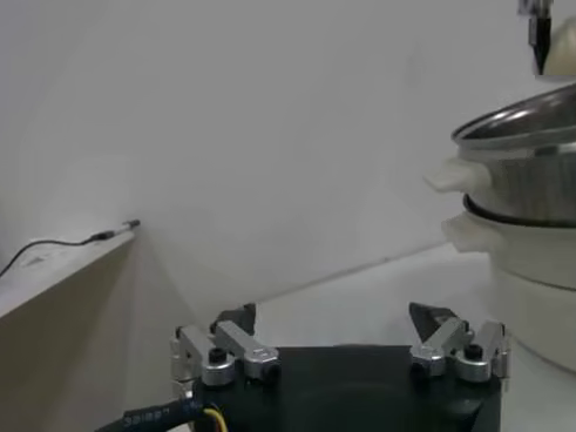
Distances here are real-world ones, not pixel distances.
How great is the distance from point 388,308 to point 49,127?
0.64m

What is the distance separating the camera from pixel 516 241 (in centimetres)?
31.2

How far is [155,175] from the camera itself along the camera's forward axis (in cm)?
69.7

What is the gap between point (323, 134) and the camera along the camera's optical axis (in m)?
0.66

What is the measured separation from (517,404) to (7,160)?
838 millimetres

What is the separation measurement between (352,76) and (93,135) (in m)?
0.46

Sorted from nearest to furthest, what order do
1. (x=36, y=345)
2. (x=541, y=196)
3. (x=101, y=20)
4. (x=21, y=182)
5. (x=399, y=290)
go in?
1. (x=541, y=196)
2. (x=399, y=290)
3. (x=101, y=20)
4. (x=21, y=182)
5. (x=36, y=345)

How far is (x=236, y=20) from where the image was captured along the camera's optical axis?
62.5 cm

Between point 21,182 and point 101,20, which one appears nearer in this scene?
point 101,20

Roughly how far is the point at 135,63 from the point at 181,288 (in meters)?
0.40

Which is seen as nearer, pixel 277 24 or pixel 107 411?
pixel 277 24

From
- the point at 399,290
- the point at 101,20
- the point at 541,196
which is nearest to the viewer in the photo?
the point at 541,196

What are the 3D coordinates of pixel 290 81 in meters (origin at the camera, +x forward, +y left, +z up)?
(0.641, -0.005, 0.222)

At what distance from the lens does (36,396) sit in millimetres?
816

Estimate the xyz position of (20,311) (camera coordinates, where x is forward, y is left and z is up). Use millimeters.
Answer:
(776, 518, -186)

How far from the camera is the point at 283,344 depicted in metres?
0.55

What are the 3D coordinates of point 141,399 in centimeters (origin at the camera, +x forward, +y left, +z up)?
(80.7, 30.1, -37.8)

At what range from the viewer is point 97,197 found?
0.71 meters

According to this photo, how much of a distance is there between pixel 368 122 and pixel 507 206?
1.222 ft

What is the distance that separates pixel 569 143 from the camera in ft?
0.80

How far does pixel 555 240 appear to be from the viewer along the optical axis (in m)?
0.28

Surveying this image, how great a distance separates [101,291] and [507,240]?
0.71m

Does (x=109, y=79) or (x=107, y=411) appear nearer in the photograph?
(x=109, y=79)
